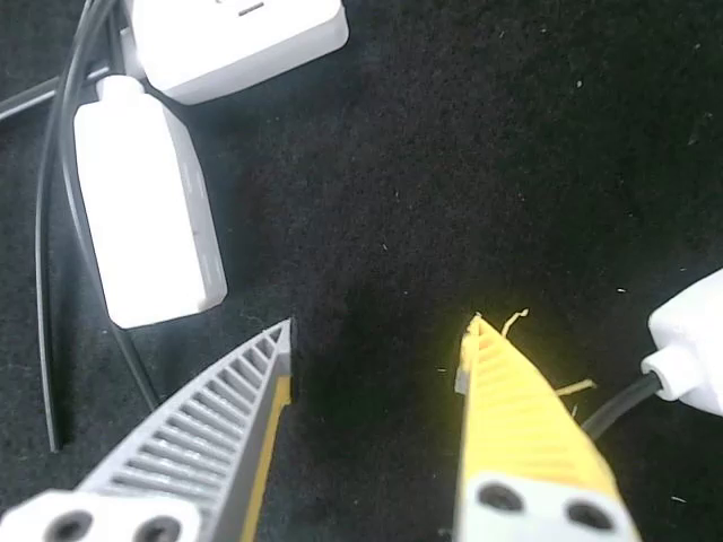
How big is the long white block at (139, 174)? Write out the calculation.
True span ≈ 5.8 cm
Edge pixels: (117, 76), (172, 318)
Span in the image = √((172 - 117)² + (318 - 76)²) = 248 px
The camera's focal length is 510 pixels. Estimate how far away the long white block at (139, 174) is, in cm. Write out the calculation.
Distance from the camera = focal length · true span / span in the image = 510 · 5.8 / 248 = 11.9 cm
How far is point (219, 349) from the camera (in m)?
0.14
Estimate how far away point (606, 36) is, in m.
0.14
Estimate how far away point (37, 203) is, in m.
0.13
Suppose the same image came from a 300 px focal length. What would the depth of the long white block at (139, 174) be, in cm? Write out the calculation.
Distance from the camera = focal length · true span / span in the image = 300 · 5.8 / 248 = 7.0 cm
